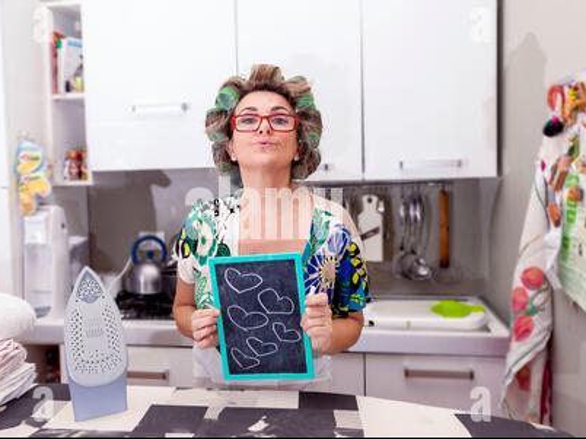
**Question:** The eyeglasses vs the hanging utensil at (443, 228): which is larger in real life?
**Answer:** the hanging utensil

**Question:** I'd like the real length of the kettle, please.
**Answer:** 0.18 meters

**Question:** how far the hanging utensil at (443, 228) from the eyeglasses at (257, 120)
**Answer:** 1.54 meters

